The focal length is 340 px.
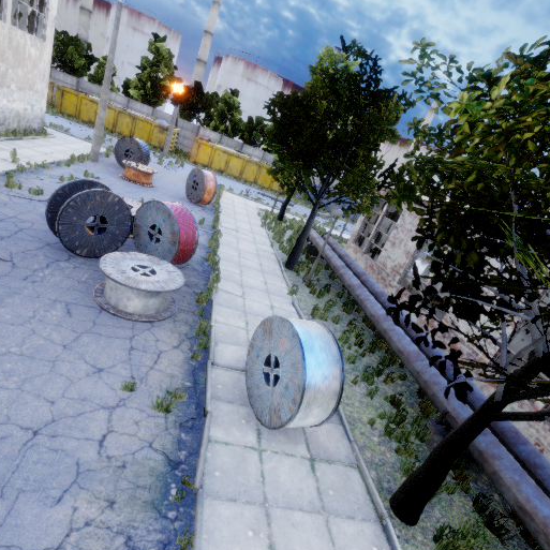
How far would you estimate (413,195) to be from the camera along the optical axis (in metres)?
4.08

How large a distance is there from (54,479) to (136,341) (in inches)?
131

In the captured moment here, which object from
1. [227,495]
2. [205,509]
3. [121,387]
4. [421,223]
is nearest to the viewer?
[421,223]

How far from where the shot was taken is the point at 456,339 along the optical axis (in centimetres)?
447

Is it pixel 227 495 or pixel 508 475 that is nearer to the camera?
pixel 227 495

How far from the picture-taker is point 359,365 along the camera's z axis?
10.2 metres

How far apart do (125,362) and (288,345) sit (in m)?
3.29

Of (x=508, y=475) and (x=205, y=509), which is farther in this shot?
(x=508, y=475)

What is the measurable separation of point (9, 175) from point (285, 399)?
47.0ft

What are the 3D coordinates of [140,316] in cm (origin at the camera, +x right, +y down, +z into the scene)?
(-327, 103, 816)

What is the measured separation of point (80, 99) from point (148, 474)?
40.2 metres

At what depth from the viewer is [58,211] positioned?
9.47 meters

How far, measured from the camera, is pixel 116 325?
7570 mm

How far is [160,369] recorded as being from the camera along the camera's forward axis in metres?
6.84

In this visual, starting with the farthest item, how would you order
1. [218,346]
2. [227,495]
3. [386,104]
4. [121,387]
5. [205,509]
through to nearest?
[386,104], [218,346], [121,387], [227,495], [205,509]

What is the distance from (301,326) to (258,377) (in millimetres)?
1473

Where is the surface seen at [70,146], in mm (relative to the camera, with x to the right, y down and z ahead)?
(-13843, -8640, 22836)

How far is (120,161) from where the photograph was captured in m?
22.5

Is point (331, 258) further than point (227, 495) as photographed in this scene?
Yes

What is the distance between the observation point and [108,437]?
5052 mm

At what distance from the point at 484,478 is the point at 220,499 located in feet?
20.4

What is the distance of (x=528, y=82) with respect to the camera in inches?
137

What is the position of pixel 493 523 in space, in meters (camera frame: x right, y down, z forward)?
(3.96, 4.53, 6.27)
